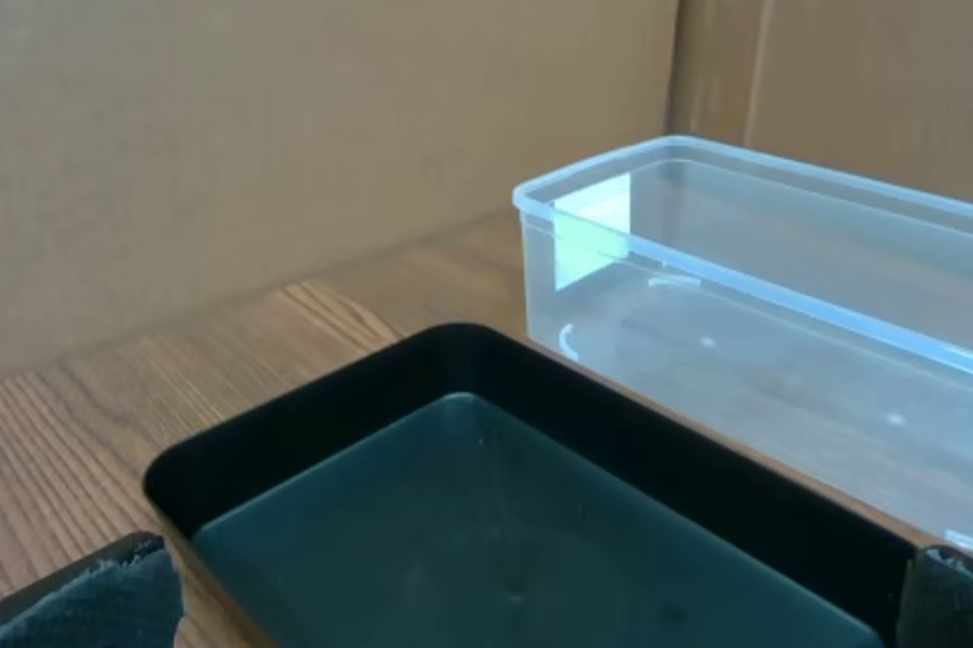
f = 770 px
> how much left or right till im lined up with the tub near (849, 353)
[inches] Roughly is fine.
5 in to the right or so.
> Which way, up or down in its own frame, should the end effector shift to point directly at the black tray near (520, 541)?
Go down.
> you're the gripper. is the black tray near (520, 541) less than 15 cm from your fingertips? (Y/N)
N.
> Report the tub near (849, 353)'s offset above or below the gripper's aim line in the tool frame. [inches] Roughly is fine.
Move 4 in down.
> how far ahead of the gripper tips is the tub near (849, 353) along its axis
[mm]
Looks like 217 mm.
